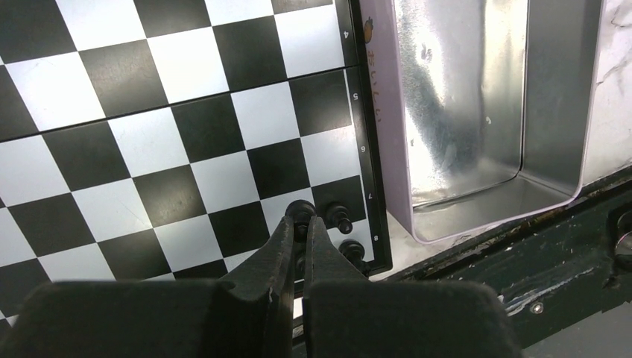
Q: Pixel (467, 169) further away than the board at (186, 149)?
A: Yes.
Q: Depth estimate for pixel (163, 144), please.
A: 171 mm.
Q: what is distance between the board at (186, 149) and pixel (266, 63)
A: 63 mm.
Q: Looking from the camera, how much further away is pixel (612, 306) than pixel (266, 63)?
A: 150 mm.
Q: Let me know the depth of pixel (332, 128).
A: 188 mm.
